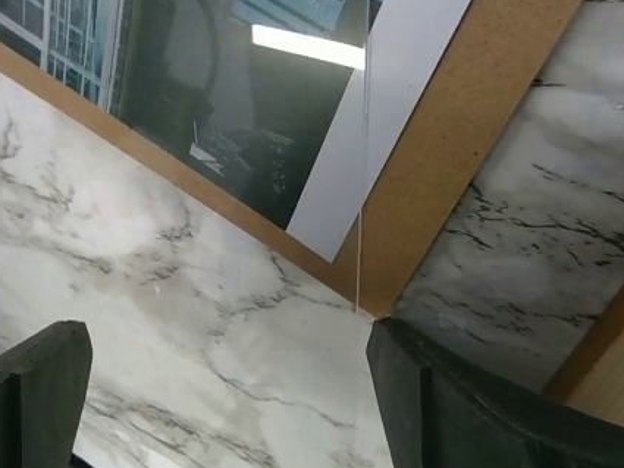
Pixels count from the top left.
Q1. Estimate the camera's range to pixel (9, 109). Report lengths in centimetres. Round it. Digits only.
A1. 19

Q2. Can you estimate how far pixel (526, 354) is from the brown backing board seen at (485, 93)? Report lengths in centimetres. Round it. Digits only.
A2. 6

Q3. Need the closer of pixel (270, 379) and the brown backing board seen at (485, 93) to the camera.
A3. brown backing board seen at (485, 93)

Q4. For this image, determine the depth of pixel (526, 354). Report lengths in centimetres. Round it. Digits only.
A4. 14

